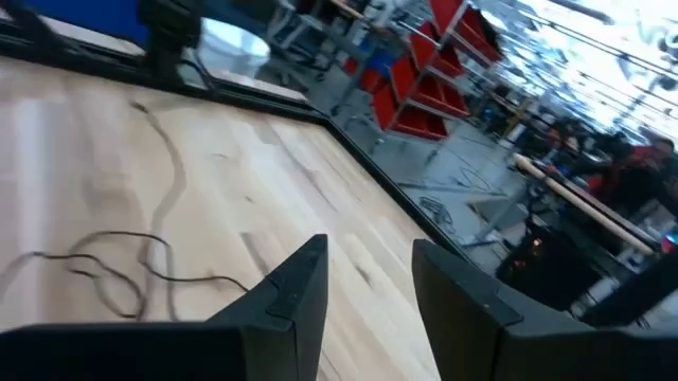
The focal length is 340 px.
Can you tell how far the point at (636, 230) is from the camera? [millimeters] about 1948 millimeters
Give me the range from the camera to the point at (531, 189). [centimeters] about 248.6 centimeters
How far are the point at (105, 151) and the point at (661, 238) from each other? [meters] about 2.681 meters
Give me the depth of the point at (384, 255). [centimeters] about 49.0 centimeters
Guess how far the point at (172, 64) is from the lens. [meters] about 0.540 meters
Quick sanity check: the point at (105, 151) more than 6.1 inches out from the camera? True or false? true
